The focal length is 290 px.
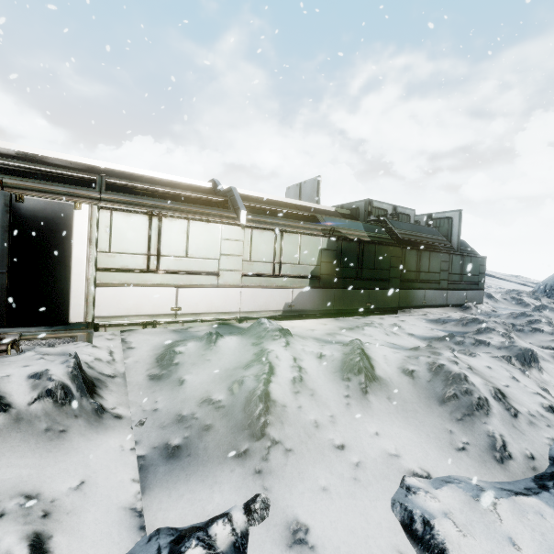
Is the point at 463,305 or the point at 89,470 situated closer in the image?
the point at 89,470

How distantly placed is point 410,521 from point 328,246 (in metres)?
7.89

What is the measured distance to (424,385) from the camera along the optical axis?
5498mm

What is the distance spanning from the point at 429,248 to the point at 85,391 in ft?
46.3

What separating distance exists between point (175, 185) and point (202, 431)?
8.19m

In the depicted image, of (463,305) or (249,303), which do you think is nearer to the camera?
(249,303)

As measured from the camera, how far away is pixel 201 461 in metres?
3.60

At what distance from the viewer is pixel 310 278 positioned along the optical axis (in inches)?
387

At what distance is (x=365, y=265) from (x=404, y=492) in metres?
8.40

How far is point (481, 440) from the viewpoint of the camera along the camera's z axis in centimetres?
447

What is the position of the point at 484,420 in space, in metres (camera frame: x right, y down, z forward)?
(3.33, 2.30, 4.79)

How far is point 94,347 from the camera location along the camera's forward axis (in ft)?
18.5

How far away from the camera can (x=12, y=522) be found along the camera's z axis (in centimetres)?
249

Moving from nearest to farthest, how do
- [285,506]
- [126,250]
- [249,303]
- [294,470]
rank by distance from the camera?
[285,506] → [294,470] → [126,250] → [249,303]

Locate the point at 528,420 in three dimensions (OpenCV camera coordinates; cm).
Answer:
(420, 239, 499)

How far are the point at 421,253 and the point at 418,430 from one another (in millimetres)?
9916

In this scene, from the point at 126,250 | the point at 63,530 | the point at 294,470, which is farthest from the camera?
the point at 126,250

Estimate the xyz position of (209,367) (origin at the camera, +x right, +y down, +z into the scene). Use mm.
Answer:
(-1209, 1615, 5288)

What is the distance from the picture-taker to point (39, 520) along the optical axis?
2610 millimetres

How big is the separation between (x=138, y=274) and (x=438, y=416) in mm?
6823

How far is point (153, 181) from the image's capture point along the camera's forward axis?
9.50m

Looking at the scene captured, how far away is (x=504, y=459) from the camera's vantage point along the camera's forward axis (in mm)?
4238

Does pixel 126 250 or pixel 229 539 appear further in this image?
pixel 126 250
